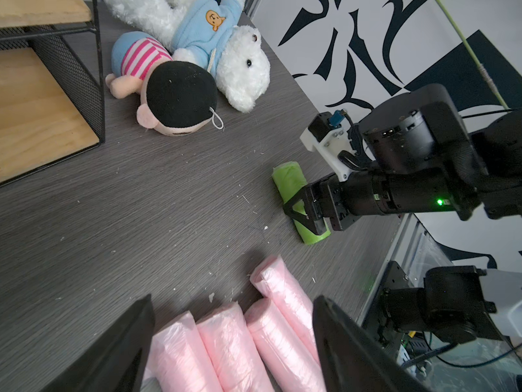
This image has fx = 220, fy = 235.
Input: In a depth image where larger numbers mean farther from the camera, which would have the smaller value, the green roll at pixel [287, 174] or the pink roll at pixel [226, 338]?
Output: the pink roll
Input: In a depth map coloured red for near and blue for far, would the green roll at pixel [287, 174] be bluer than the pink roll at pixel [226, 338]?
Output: yes
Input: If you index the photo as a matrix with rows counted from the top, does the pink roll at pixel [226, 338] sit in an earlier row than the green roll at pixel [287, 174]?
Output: no
